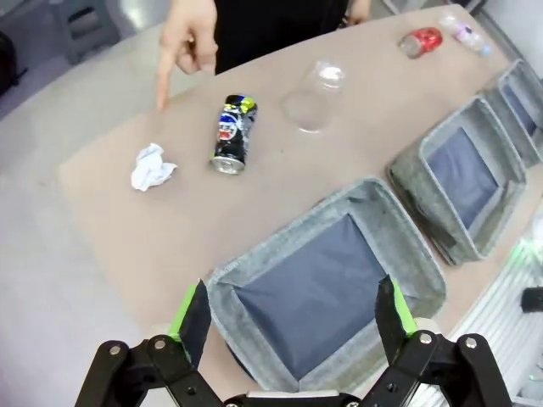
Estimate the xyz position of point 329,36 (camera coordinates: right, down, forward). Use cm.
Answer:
(11.1, -35.1, 55.4)

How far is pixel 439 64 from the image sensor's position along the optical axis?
60.8cm

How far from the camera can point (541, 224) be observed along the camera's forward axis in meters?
0.697

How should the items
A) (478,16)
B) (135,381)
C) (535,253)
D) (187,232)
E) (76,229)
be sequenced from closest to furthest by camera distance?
(135,381) < (187,232) < (535,253) < (76,229) < (478,16)

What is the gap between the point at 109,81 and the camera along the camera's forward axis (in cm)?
138.0

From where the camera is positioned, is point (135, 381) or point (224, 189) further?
point (224, 189)

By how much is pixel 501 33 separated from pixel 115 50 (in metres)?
3.453

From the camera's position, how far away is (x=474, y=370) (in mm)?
71

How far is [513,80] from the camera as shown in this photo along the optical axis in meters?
0.655

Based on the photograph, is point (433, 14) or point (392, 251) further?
point (433, 14)

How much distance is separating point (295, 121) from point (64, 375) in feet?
4.685

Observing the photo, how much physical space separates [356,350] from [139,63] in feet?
5.485

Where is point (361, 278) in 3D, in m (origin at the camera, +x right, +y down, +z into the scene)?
(0.128, 0.106, 0.441)

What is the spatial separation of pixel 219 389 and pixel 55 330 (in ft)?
3.837

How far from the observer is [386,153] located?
508 millimetres

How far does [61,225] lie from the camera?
46.04 inches

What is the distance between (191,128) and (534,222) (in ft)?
3.291

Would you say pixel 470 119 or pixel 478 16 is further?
pixel 478 16

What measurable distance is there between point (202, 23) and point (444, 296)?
499 millimetres

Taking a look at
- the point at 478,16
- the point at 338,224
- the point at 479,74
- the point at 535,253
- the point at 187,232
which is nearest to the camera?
the point at 187,232

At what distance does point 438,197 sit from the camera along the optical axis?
41.4 centimetres

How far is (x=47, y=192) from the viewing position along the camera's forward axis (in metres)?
1.190

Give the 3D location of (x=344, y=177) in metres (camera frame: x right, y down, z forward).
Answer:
(0.109, -0.048, 0.481)
